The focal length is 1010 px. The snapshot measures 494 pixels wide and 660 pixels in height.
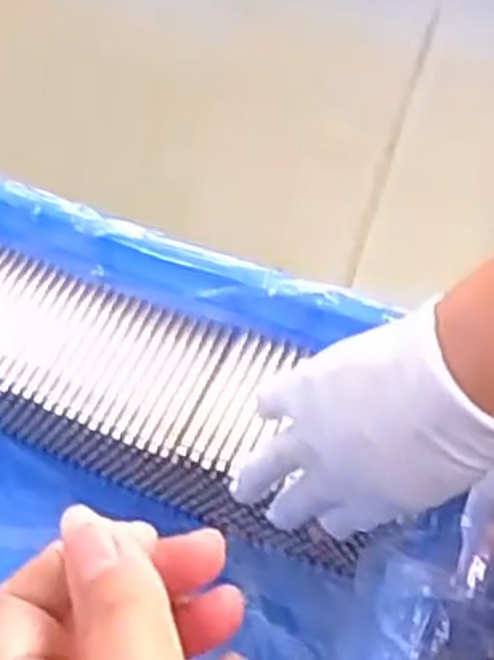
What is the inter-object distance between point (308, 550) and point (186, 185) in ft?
2.789

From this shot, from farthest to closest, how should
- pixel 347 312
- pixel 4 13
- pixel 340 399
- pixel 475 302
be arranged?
1. pixel 4 13
2. pixel 347 312
3. pixel 340 399
4. pixel 475 302

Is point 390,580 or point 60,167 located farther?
point 60,167

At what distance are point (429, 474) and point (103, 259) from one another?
0.266 m

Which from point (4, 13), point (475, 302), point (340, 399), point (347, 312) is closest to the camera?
point (475, 302)

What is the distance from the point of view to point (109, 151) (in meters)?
1.414

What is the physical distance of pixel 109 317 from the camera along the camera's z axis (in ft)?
2.108

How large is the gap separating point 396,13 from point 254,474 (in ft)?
2.924

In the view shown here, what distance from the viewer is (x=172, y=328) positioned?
63.2 centimetres

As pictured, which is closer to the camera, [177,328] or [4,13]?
[177,328]

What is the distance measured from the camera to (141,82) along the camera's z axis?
4.510 feet

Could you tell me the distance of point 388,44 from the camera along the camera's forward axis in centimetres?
125.9

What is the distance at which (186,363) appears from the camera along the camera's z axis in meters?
0.621

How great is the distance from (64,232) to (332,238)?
62.8 centimetres

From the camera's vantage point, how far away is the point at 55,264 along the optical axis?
65.9 cm

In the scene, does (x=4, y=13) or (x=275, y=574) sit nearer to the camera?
(x=275, y=574)

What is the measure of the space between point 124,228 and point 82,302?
57mm

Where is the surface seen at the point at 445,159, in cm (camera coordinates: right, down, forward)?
(22.4, -19.4, 114.5)

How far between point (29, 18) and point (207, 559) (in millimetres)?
1250

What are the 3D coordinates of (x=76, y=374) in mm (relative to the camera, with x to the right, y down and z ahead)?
(-105, 27, 622)

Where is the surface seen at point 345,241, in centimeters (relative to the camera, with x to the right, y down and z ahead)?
(11.6, -10.6, 120.2)

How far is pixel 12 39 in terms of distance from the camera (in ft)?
4.624

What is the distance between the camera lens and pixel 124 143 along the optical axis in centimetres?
140.1
